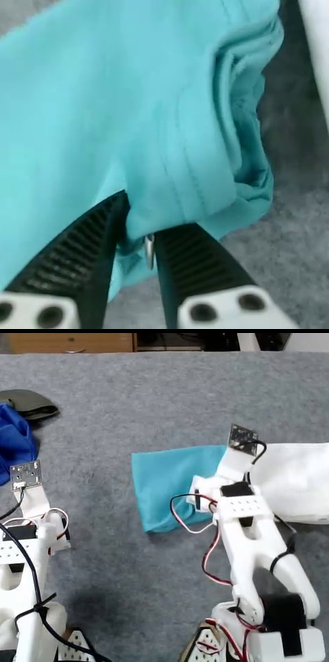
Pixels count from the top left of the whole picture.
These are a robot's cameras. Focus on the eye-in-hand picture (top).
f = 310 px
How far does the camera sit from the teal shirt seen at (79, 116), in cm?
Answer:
About 14.5 centimetres from the camera.
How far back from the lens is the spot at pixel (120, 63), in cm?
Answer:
Looks like 14.0 centimetres.
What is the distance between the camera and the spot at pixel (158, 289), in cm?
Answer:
15.5 centimetres.
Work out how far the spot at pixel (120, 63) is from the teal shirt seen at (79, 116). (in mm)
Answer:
It's about 31 millimetres.
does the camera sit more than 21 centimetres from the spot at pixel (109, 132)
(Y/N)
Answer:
N
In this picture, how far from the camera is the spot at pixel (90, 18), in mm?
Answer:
Estimated at 140 millimetres.
